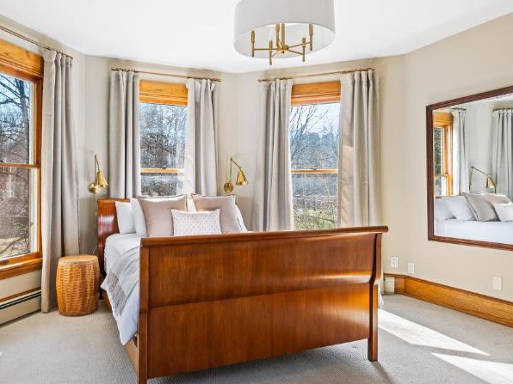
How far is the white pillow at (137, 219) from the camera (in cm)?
386.9
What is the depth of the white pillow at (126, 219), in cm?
399.8
